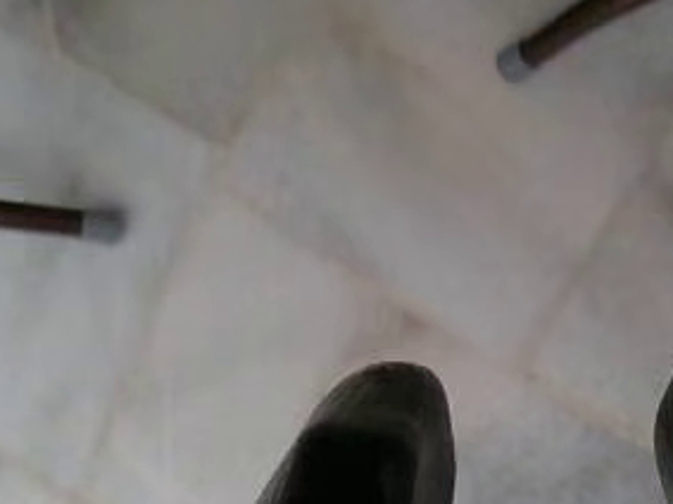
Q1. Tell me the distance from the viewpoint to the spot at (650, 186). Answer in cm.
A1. approx. 64.4 cm

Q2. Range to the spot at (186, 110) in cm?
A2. approx. 79.4 cm

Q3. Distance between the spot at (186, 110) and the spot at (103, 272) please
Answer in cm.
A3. approx. 14.1 cm

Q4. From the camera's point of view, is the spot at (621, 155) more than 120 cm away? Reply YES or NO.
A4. NO

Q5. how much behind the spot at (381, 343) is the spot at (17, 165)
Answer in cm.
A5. approx. 15.6 cm

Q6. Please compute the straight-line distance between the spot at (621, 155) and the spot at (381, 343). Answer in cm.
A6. approx. 21.3 cm

